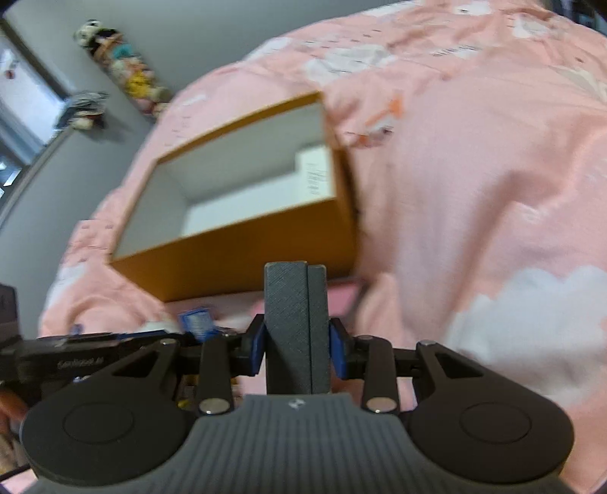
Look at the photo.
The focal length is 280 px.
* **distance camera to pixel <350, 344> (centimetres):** 9.8
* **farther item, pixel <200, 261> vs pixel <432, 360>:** pixel <200, 261>
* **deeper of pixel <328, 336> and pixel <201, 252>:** pixel <201, 252>
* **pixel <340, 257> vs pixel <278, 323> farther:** pixel <340, 257>
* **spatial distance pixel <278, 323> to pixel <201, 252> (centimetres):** 18.8
